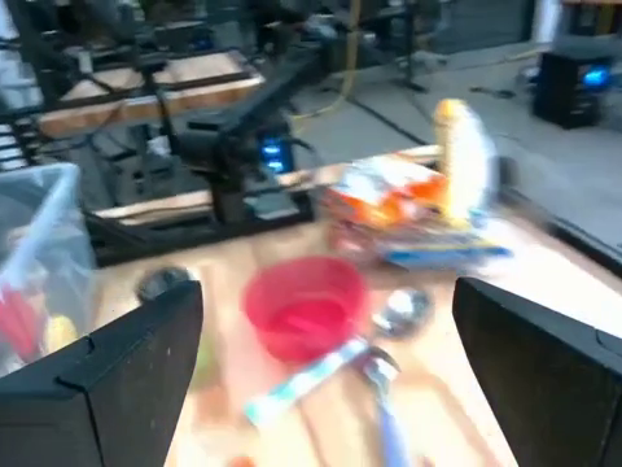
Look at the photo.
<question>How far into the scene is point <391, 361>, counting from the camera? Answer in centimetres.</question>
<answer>37.0 cm.</answer>
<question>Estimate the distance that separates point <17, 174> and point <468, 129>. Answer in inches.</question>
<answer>19.8 in.</answer>
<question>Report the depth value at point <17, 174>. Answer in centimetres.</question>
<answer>46.0 cm.</answer>
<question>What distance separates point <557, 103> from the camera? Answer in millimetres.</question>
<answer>3011 mm.</answer>
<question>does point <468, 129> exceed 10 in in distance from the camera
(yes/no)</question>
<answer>Yes.</answer>
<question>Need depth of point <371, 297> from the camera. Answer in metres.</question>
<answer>0.452 m.</answer>
